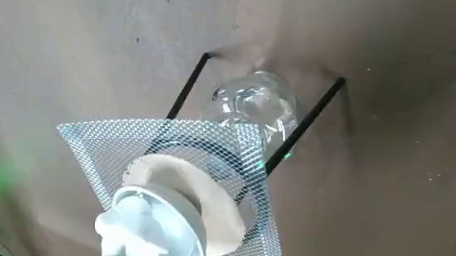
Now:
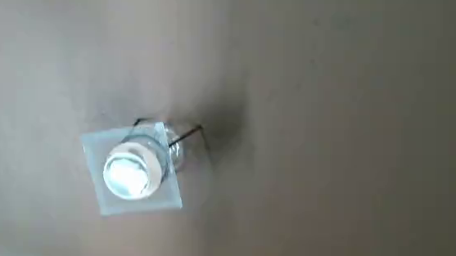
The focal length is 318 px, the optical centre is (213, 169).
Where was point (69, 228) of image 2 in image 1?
hidden
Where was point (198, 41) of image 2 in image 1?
out of view
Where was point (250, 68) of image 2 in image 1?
out of view
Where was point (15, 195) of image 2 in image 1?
[37, 150]
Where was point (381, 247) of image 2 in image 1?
out of view
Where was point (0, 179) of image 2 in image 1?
[14, 128]
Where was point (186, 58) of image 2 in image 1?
out of view
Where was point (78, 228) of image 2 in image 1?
hidden
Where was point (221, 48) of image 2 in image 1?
out of view
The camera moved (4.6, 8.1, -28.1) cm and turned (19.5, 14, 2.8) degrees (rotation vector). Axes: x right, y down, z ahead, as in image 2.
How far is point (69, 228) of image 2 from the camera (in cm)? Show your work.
Same point in image 1: hidden, so can't triangulate
Depth by eye: about 66.0 cm
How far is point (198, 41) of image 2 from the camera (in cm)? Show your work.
Same point in image 1: out of view, so can't triangulate
Depth by eye: about 49.3 cm
